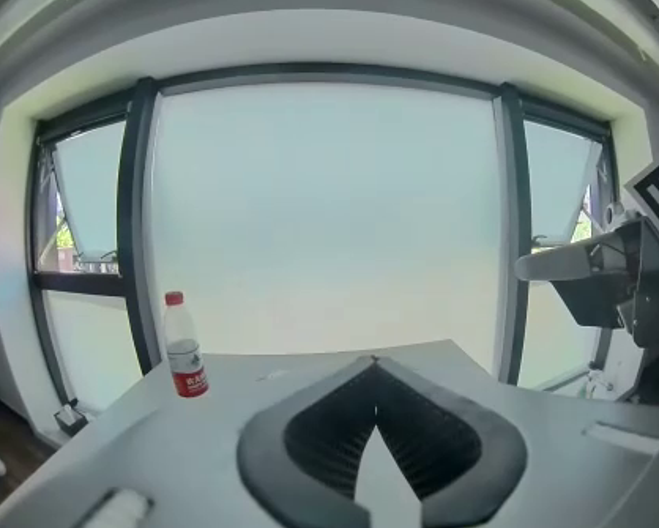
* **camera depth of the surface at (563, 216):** 1014 millimetres
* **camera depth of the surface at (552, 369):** 1001 millimetres
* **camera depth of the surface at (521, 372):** 1001 millimetres
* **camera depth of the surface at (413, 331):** 987 millimetres
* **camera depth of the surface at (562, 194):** 983 millimetres
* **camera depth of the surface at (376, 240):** 941 millimetres
